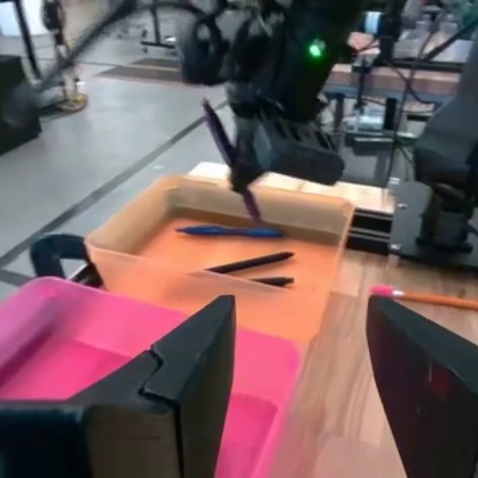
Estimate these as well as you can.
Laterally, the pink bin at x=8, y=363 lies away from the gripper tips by 9 inches left.
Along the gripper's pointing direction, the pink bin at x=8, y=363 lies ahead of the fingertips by 9 inches.
